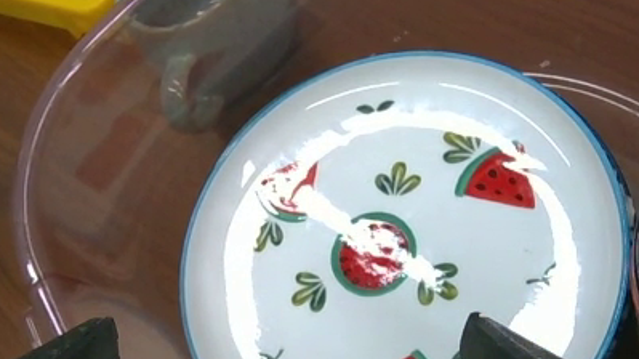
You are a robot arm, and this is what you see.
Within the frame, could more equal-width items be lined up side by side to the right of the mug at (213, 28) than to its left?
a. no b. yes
b. yes

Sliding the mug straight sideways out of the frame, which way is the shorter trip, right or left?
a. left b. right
a. left

